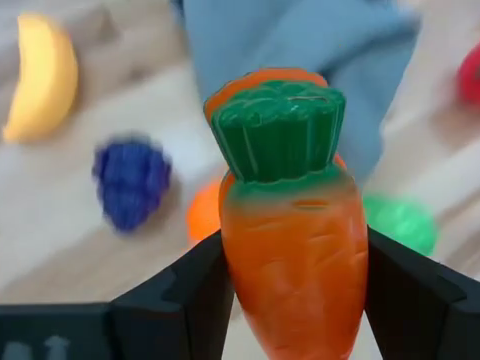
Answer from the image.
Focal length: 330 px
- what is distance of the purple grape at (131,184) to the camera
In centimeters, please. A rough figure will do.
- Approx. 20 centimeters
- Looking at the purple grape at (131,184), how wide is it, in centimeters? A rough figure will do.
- Approx. 5 centimeters
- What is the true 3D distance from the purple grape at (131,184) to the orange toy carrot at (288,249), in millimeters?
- Approx. 156 millimeters
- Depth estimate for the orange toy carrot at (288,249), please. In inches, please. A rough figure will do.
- Approx. 3 inches
